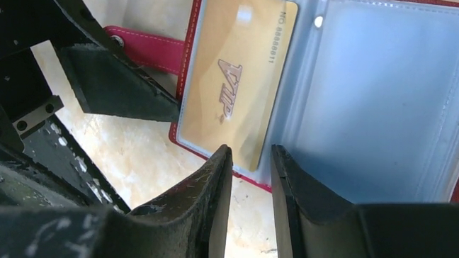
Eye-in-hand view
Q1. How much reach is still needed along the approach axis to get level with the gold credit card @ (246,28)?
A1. Close to 0.050 m.

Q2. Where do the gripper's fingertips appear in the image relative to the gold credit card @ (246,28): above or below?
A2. In the image, the gripper's fingertips are below the gold credit card @ (246,28).

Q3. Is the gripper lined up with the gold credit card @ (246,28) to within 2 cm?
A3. no

